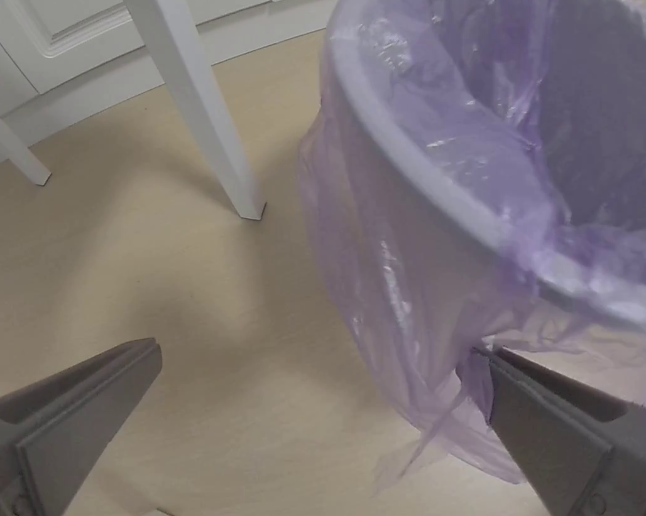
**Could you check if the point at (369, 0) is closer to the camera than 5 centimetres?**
no

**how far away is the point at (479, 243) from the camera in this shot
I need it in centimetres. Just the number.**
7.8

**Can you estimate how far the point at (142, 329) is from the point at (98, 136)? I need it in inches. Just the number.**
13.2

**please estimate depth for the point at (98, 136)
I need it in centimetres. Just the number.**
42.8

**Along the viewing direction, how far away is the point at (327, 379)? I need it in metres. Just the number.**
0.293

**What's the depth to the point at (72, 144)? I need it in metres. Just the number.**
0.425

